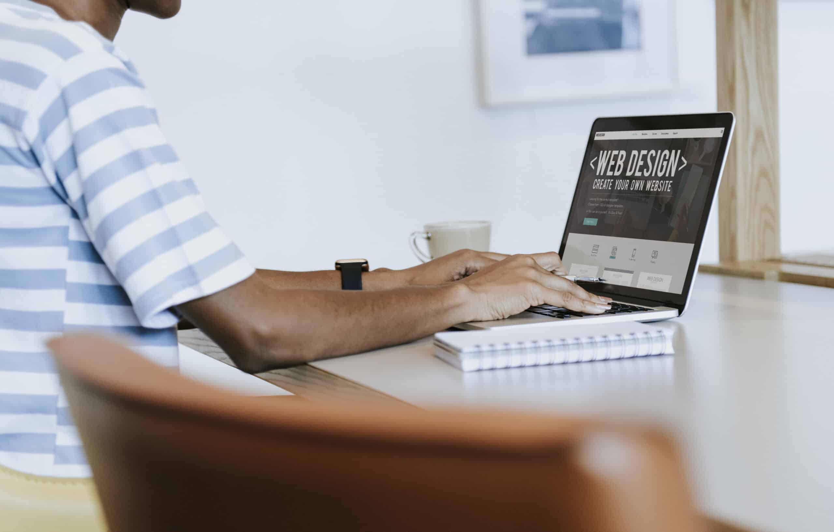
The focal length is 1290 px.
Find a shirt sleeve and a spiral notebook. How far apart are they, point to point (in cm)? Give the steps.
Shirt sleeve: at (128, 188), depth ≈ 109.4 cm
Spiral notebook: at (551, 346), depth ≈ 113.2 cm
Gap across the image ≈ 38.6 cm
Depth gap = 113.2 - 109.4 = 3.8 cm
Straight-line distance = √(gap across the image² + depth gap²) = √(38.6² + 3.8²) = 38.8 cm
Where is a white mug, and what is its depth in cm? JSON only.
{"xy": [451, 238], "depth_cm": 163.0}
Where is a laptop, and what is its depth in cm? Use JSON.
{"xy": [639, 217], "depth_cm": 142.8}
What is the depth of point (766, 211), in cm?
178.5
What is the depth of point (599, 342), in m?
1.14
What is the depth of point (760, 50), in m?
1.77
